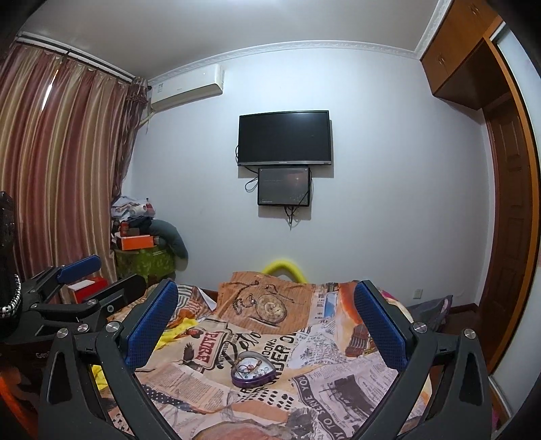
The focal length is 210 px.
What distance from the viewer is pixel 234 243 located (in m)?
1.75

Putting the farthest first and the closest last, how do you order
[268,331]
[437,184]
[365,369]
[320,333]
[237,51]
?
[237,51]
[437,184]
[268,331]
[320,333]
[365,369]

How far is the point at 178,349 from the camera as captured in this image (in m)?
0.46

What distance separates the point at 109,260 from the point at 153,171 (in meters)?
1.01

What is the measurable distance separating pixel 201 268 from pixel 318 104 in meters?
1.77

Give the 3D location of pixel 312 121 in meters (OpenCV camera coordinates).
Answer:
(0.371, -0.783, 1.436)

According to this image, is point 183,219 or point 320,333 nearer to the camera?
point 320,333

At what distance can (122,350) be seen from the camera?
0.06 metres

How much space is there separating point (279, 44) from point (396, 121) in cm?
128.9

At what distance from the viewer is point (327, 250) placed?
5.121 feet

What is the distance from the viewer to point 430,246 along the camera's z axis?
1324mm

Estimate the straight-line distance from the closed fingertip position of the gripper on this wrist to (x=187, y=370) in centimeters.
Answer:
43.9

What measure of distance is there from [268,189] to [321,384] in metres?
1.37

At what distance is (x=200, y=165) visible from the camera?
1.77 m

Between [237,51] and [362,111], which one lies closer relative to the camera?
[362,111]

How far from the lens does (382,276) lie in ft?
4.78

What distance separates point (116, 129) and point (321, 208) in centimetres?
215.6

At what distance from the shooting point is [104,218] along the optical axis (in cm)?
151.1

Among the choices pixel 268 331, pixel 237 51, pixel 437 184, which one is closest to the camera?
pixel 268 331

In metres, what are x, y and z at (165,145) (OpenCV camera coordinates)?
(-1.001, -0.797, 1.865)

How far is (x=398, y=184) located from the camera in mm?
1367

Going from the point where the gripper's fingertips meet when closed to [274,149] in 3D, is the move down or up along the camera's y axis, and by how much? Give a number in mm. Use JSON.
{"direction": "up", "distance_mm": 603}

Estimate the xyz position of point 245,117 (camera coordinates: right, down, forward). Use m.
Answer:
(-0.150, -0.869, 1.562)

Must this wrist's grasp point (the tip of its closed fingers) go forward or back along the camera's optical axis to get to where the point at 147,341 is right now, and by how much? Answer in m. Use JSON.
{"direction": "back", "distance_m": 0.051}

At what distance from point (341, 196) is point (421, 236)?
30.59 inches

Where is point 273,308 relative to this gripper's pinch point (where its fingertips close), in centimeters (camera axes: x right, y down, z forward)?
(3.7, 30.0, 65.9)

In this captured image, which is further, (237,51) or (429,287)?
(237,51)
